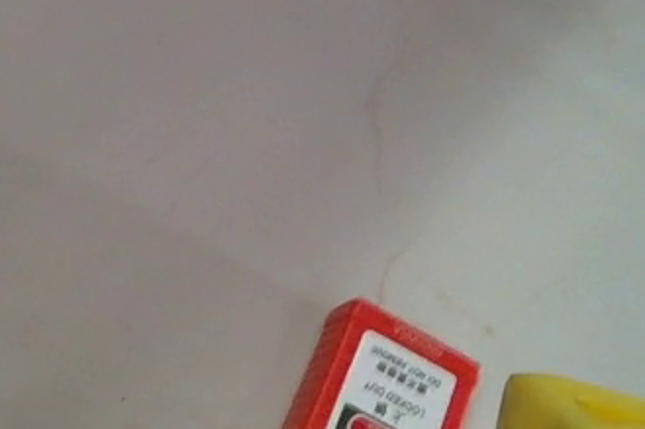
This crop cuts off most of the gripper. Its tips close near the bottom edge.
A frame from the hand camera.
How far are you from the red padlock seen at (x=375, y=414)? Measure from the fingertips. 11 centimetres
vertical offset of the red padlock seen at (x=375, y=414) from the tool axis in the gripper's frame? down: 7 centimetres
